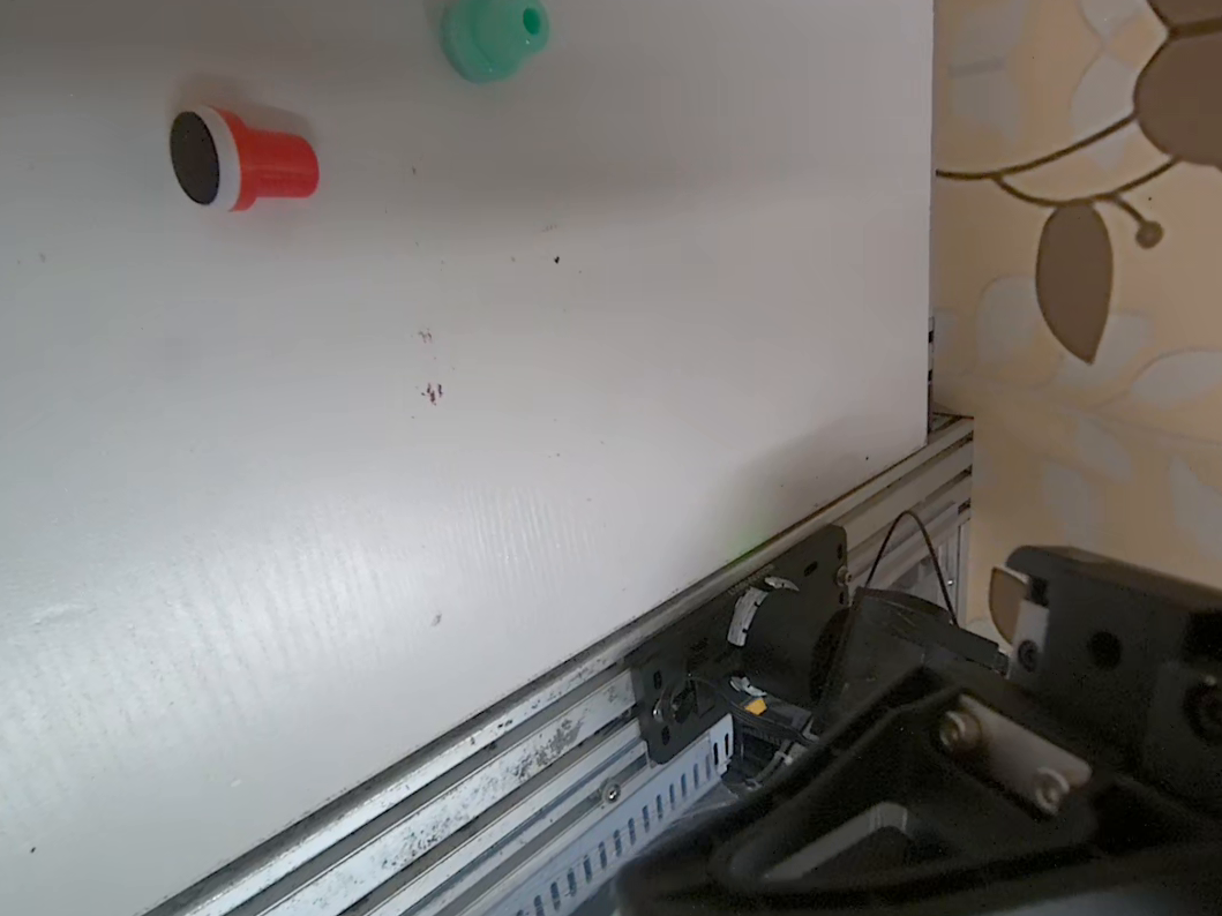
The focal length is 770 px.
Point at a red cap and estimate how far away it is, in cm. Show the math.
Pixel: (237, 163)
Edge pixels: (231, 209), (252, 127)
Apparent size = sqrt((252 - 231)**2 + (209 - 127)**2) = 85 px
Real size ~ 2.3 cm
Depth = focal length * real size / apparent size = 770 * 2.3 / 85 = 20.8 cm
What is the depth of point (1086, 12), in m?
0.528
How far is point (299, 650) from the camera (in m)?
0.285
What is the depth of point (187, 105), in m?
0.230
